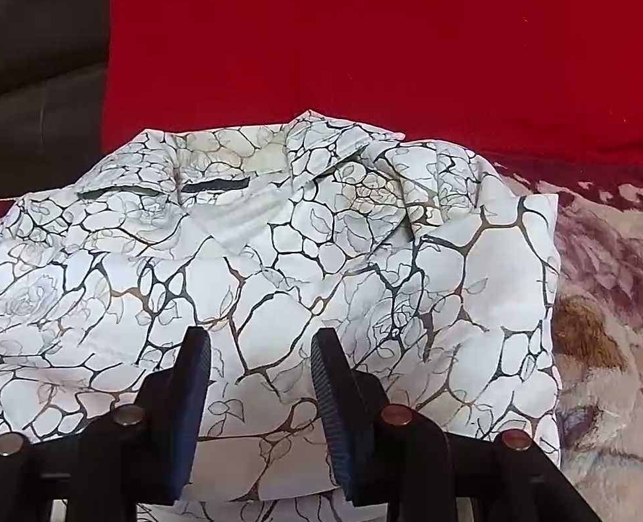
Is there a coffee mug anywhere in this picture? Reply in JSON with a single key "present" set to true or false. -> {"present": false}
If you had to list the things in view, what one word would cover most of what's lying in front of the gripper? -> Fabric
Is the gap between the camera and the white jacket seen at (x=247, y=267) smaller than 10 centimeters? -> No.
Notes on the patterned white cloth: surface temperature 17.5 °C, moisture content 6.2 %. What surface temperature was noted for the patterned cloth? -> 17.5 °C
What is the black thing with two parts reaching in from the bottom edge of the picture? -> It is a pair of black gripper fingers.
what's the real distance the white jacket seen at (x=247, y=267) to the spot at (x=437, y=288)
In centimeters, please. Round it. -> 12 centimeters.
